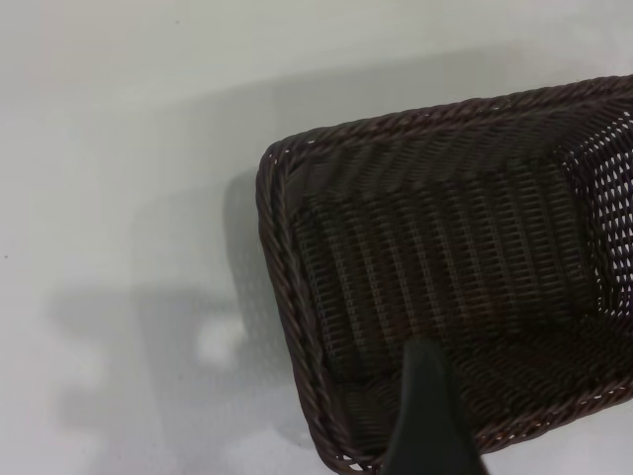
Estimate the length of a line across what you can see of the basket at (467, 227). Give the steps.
Physical size: about 20.5 cm
Opposite edges: (437, 107), (499, 448)
Size in pixels = sqrt((499 - 437)^2 + (448 - 107)^2) = 347 px
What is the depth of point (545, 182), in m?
0.491
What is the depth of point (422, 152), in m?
0.409
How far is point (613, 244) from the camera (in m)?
0.471
